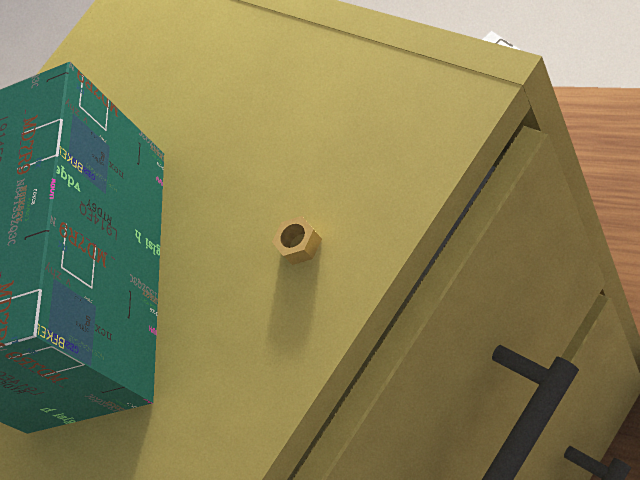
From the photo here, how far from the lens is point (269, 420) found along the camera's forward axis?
32.8 centimetres

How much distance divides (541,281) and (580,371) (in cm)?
10.9

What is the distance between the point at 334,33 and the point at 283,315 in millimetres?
141

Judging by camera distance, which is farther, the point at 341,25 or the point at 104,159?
the point at 341,25

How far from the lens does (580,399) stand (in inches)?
19.99

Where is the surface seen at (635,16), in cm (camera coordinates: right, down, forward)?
(61.1, -43.3, 171.7)

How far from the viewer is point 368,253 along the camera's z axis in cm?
34.4

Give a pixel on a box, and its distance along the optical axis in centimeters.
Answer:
[75, 253], 33.1 centimeters

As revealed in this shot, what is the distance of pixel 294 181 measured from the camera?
37.8 cm

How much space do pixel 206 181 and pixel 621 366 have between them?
0.965 feet

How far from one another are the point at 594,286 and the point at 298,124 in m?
0.181

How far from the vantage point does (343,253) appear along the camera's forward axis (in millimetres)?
349

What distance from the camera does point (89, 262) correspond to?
0.338 metres

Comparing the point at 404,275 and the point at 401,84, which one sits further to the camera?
the point at 401,84

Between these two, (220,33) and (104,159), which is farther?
(220,33)

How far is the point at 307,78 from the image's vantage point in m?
0.403

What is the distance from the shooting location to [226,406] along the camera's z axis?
33.9cm

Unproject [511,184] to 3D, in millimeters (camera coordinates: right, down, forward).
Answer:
(76, -22, 352)
